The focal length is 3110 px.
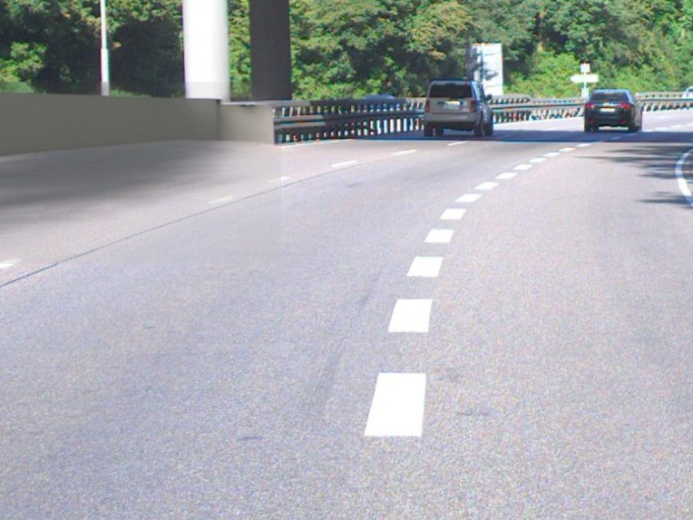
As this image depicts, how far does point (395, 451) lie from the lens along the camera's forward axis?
13107 millimetres

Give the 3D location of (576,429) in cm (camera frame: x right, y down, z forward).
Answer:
(103, 76, 1394)

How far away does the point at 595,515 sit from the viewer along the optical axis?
1112 cm

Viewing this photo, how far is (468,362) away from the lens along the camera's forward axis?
56.7 feet

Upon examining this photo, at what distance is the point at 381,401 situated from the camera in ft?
49.3

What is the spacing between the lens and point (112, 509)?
36.9 ft

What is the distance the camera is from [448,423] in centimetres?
1412

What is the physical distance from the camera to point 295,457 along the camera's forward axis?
12790 millimetres

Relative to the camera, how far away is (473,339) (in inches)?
736

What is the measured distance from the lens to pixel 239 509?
11.3 meters
